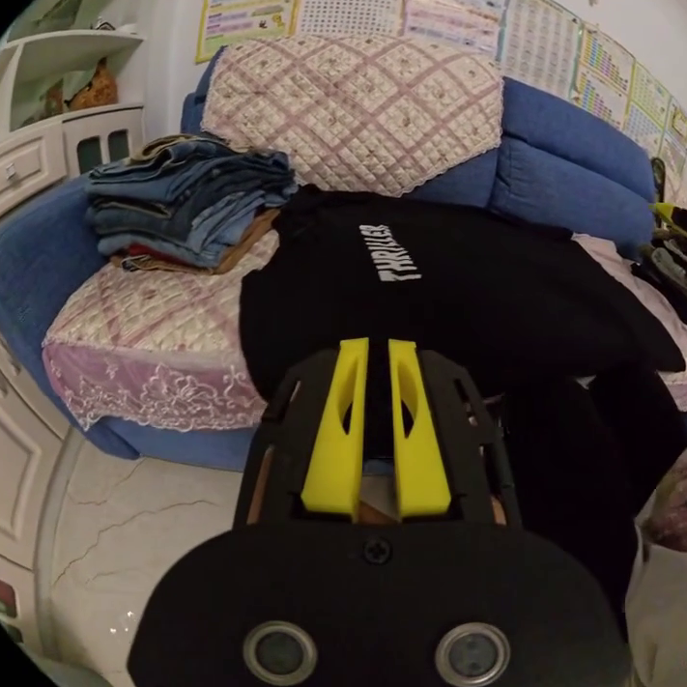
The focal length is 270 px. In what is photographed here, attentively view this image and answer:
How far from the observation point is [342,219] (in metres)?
1.007

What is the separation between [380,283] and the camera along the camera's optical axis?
69.6 cm

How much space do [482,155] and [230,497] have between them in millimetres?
2136

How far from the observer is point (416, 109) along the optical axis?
3.225 feet

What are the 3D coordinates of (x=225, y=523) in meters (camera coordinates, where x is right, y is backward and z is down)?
(-0.578, -1.056, 0.825)

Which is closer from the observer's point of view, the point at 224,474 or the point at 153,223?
the point at 153,223

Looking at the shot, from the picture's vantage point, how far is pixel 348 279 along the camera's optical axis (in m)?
0.703

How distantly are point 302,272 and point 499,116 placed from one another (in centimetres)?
140.4

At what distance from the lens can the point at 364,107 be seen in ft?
3.271

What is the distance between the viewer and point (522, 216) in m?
1.230

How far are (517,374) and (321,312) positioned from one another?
46.1cm

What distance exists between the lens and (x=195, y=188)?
659 mm

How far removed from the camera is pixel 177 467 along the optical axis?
1214 mm

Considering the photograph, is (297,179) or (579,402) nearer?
(579,402)

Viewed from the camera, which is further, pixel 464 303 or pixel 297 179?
pixel 297 179

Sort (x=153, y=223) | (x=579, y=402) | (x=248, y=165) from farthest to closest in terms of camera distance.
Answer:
(x=248, y=165)
(x=153, y=223)
(x=579, y=402)

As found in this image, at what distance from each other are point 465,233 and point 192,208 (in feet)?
3.263

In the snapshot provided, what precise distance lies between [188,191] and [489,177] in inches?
55.68

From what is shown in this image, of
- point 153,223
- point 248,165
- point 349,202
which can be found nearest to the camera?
point 153,223

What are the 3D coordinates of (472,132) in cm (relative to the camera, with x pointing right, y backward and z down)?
(60.4, -101.9, -106.5)

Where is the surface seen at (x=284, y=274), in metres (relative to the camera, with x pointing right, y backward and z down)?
(-0.160, -0.712, -0.182)

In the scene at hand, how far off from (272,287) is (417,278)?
0.389 meters

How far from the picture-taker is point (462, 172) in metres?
1.142
